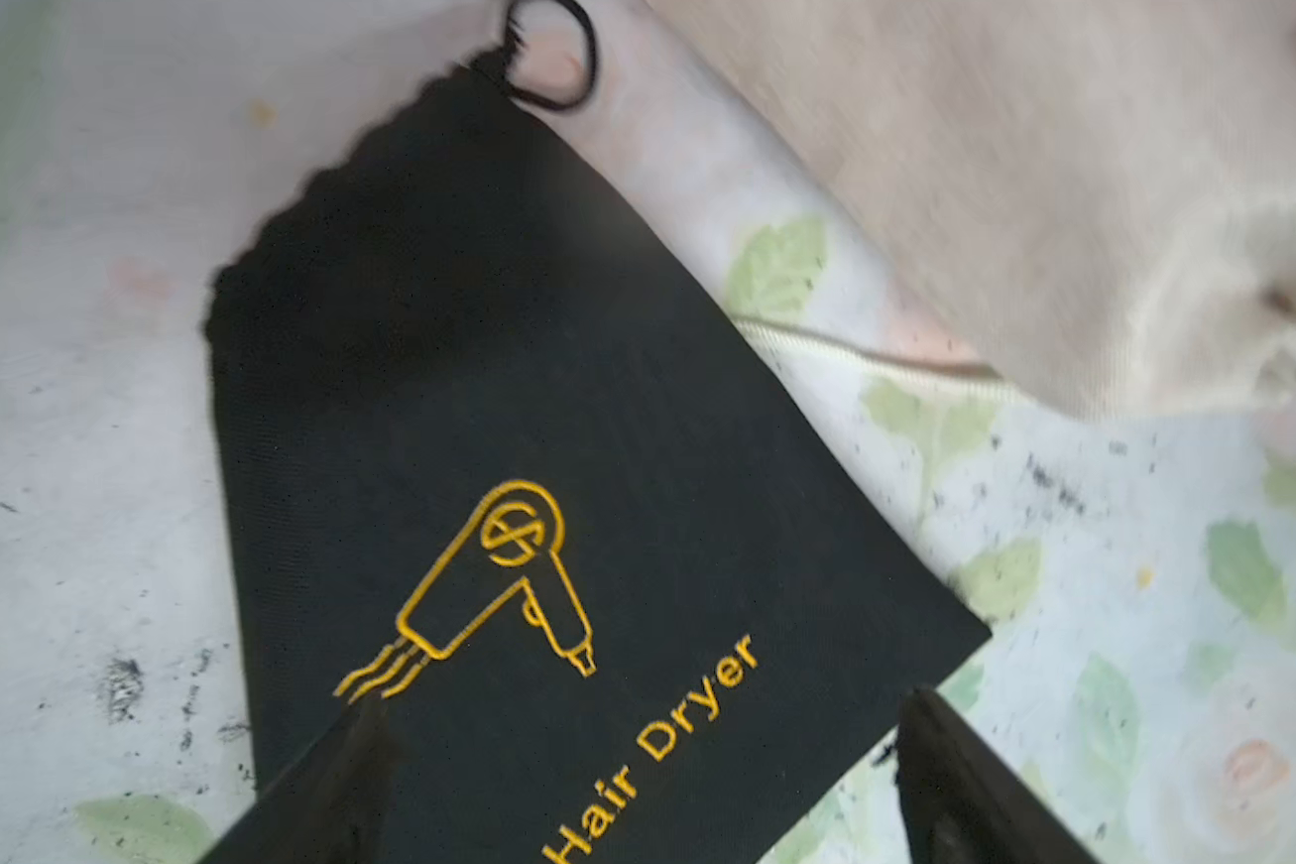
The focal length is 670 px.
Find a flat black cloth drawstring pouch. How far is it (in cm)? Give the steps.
Position in the image: (506, 420)
Endpoints: (254, 756), (757, 355)
Span in the image = √((757 − 254)² + (756 − 355)²) = 643 px
Real span ≈ 19.0 cm
Depth = focal length × real span ÷ span in the image = 670 × 19.0 ÷ 643 = 19.8 cm
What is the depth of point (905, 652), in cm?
23.5
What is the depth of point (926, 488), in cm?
24.4
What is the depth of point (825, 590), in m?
0.226
